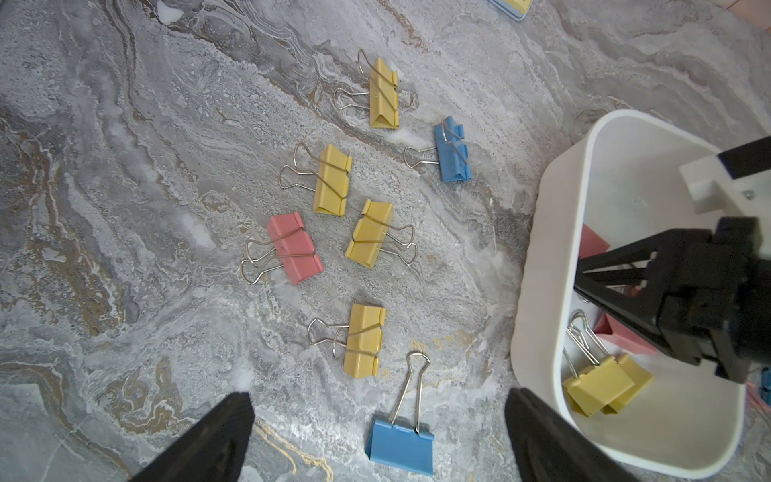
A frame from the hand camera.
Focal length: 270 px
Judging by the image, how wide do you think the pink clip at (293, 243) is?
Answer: around 2.8 cm
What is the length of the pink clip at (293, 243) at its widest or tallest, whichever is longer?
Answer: around 5.0 cm
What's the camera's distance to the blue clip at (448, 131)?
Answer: around 23.5 cm
